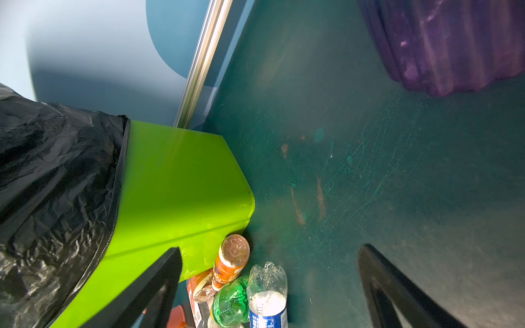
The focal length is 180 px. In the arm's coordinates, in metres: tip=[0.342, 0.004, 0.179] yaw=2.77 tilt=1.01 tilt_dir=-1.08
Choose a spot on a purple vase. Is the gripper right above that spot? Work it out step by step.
Purple vase: at (449, 46)
Where the gripper would land: (378, 211)
Error right in the image ≈ 0.072 m
Error up in the image ≈ 0.104 m
Image right, in the arm's axes = (cos(yaw), sin(yaw)) = (cos(2.77), sin(2.77)) = (-0.932, 0.363)
Image up, in the arm's axes = (-sin(yaw), cos(yaw)) = (-0.363, -0.932)
Move = error right × image right + error up × image up = 0.072 × (-0.932, 0.363) + 0.104 × (-0.363, -0.932) = (-0.105, -0.071) m
New position = tip + move = (0.342, 0.004) + (-0.105, -0.071) = (0.237, -0.067) m
Distance to move = √((-0.105)² + (-0.071)²) = 0.127 m
Lined up (within 0.02 m)? 0.127 ≥ 0.02, so no
